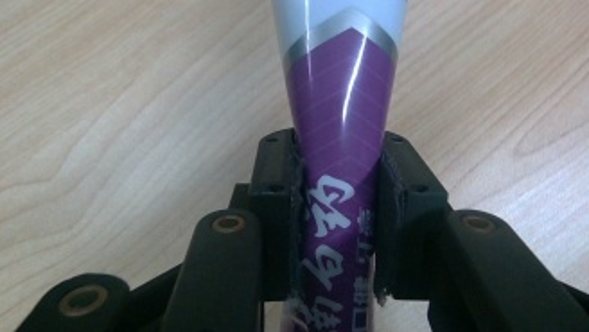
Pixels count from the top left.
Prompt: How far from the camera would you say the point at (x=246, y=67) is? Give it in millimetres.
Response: 178

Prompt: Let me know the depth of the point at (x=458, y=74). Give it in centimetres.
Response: 17.0

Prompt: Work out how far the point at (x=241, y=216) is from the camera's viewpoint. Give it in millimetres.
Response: 76

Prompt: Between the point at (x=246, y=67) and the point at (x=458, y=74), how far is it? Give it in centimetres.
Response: 9.5

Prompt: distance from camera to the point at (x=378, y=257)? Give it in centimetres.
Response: 9.2

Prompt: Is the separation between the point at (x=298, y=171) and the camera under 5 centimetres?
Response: no

